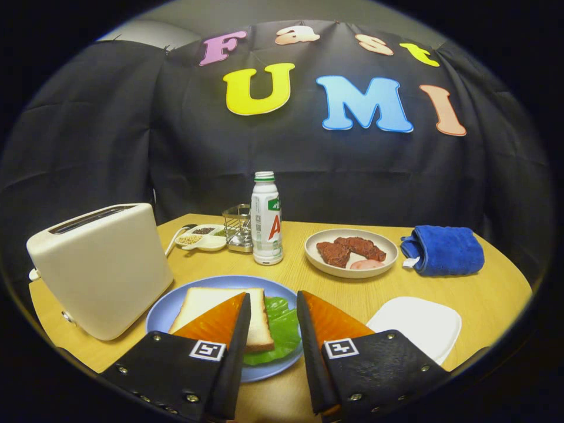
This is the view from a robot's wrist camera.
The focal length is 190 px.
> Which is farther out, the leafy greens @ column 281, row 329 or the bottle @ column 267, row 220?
The bottle, I'd say.
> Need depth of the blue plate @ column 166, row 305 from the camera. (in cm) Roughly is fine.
Approximately 21cm.
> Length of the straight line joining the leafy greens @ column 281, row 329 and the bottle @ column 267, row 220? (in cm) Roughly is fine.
About 23cm, straight-line.
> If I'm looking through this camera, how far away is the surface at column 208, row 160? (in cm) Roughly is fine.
78cm from the camera.
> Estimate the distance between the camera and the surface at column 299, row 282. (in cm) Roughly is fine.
33cm, roughly.
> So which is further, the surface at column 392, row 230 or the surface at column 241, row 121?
The surface at column 241, row 121 is farther.
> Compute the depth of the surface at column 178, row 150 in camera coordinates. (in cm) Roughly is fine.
Somewhere near 81cm.
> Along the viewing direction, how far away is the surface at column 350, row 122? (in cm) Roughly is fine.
Close to 62cm.
